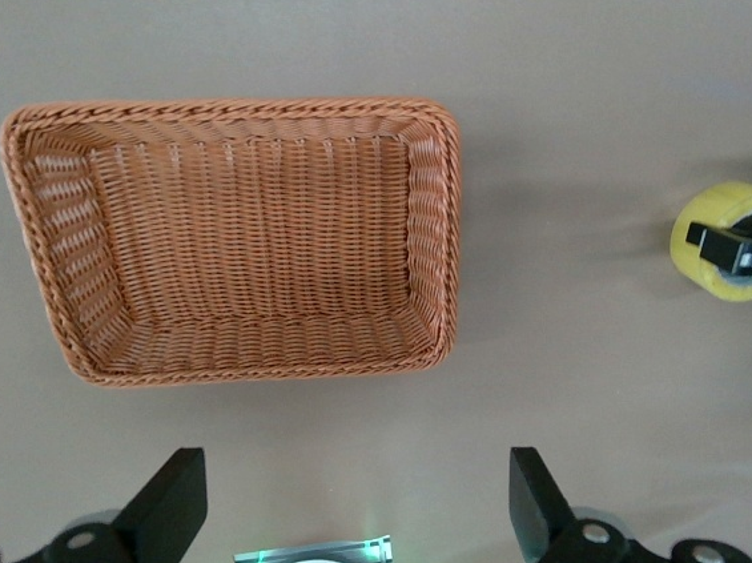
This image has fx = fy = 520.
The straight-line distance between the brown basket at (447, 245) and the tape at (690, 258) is 10 in.
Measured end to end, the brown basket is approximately 13 in.
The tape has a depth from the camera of 20 in.
